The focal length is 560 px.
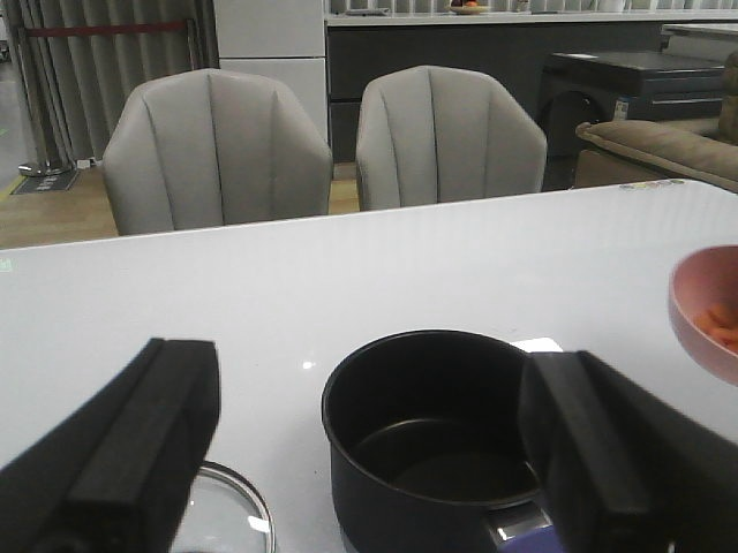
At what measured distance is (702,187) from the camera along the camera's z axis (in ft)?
3.43

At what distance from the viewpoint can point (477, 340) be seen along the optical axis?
429 mm

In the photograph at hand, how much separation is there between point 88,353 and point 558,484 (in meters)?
0.58

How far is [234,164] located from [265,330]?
791 mm

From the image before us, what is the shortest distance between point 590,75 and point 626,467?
234.2 cm

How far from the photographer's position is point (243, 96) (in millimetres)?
1299

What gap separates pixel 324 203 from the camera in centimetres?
129.7

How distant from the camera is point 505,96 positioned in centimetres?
139.8

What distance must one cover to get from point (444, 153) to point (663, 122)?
1.01 metres

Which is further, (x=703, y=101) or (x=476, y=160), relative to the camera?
(x=703, y=101)

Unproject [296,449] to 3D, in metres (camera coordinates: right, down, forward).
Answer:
(-0.058, 0.159, 0.453)

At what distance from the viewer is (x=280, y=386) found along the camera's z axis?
20.63 inches

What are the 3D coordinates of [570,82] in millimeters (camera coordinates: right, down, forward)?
(799, -672, 2270)

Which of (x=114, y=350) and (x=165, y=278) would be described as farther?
(x=165, y=278)

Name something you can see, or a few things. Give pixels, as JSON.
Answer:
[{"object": "glass lid", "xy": [225, 512]}]

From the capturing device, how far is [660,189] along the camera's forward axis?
1029 millimetres

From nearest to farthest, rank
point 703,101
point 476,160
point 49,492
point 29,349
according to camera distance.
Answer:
point 49,492 → point 29,349 → point 476,160 → point 703,101

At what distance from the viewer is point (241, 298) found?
67.2 centimetres
